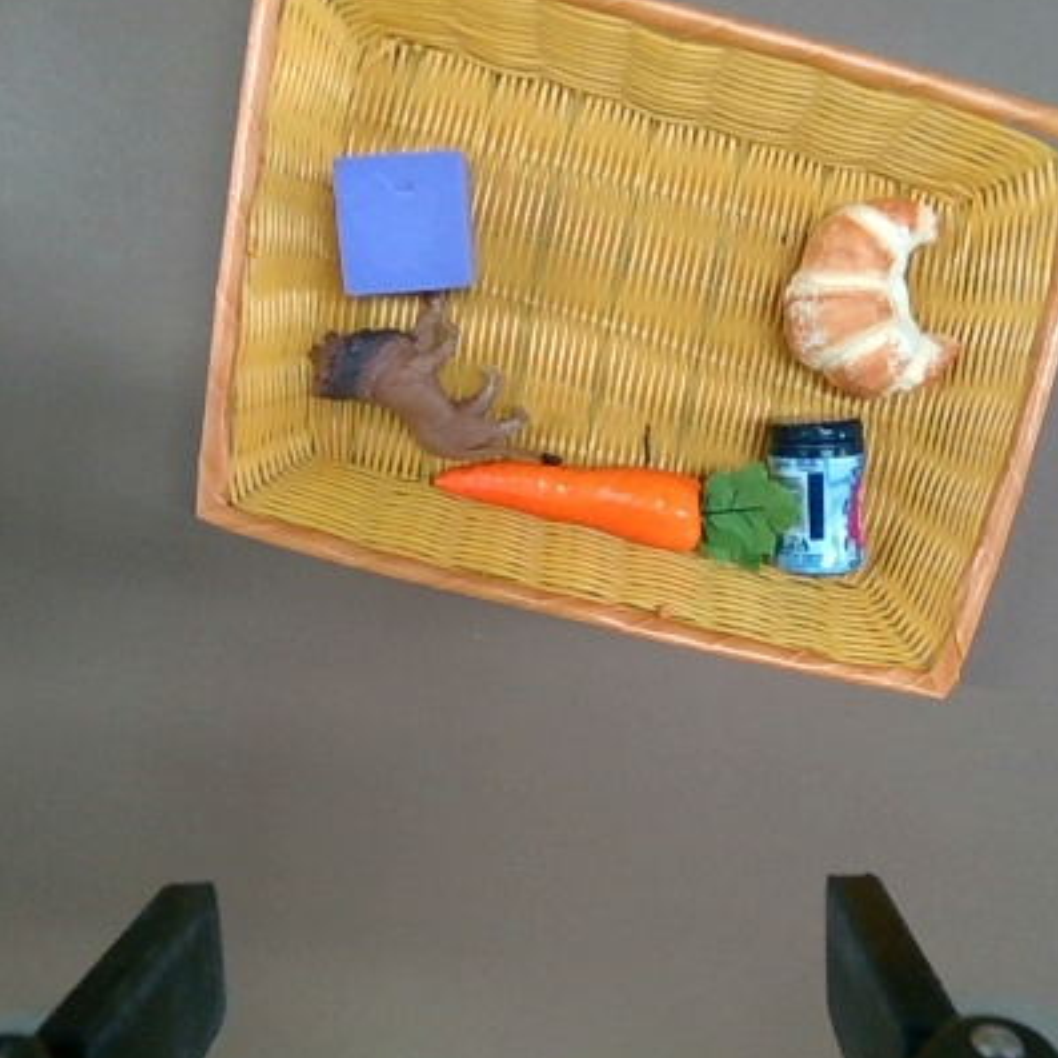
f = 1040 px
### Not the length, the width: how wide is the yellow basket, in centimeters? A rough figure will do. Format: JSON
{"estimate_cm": 39}

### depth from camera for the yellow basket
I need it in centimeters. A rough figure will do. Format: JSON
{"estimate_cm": 52}

